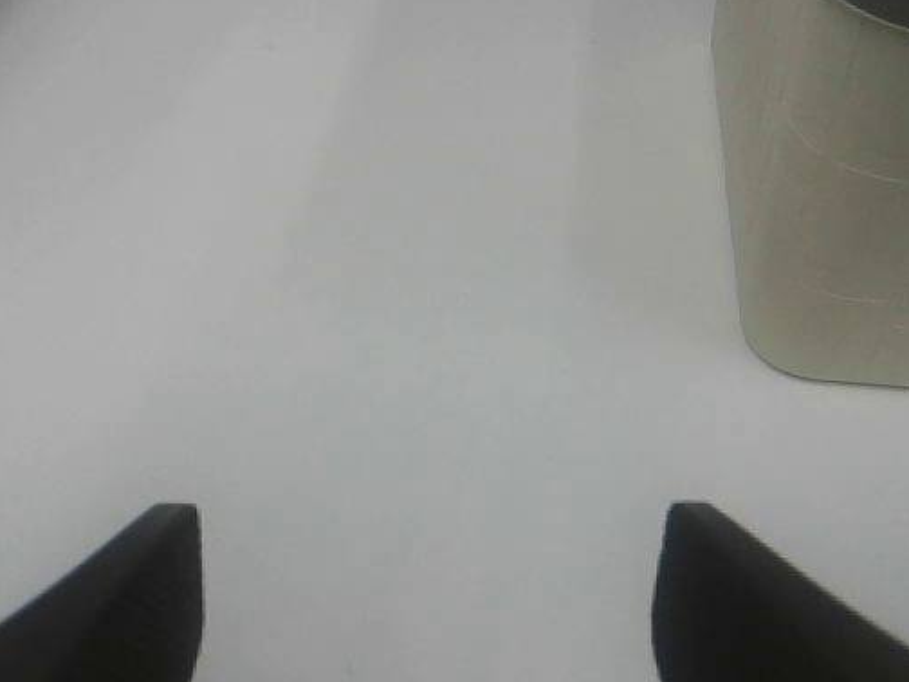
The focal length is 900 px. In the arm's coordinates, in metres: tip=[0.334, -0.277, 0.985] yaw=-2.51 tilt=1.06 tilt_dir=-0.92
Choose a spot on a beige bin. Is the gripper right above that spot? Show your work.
Beige bin: pixel (870, 184)
Going straight down, the gripper lands: below the image
Offset right in the image ≈ 0.162 m
Offset up in the image ≈ 0.198 m
Image right, in the arm's axes = (cos(yaw), sin(yaw)) = (cos(-2.51), sin(-2.51)) = (-0.807, -0.590)
Image up, in the arm's axes = (-sin(yaw), cos(yaw)) = (0.590, -0.807)
Move = offset right × image right + offset up × image up = 0.162 × (-0.807, -0.590) + 0.198 × (0.590, -0.807) = (-0.014, -0.255) m
Target = tip + move = (0.334, -0.277) + (-0.014, -0.255) = (0.320, -0.532) m
Distance to move = √((-0.014)² + (-0.255)²) = 0.255 m
Lined up (within 0.02 m)? 0.255 ≥ 0.02, so no
